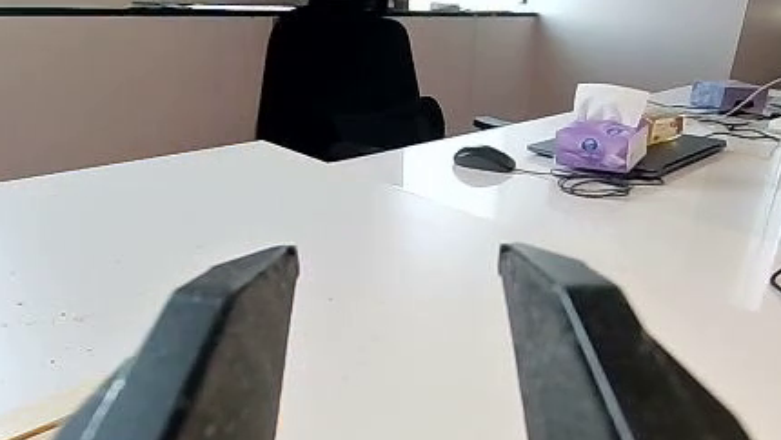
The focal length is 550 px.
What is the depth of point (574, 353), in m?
0.07
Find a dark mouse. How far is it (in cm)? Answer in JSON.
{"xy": [484, 159], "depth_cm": 87.7}
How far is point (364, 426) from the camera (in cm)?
35.3
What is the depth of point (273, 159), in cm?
91.0
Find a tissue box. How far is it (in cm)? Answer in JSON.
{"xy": [596, 146], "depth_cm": 82.8}
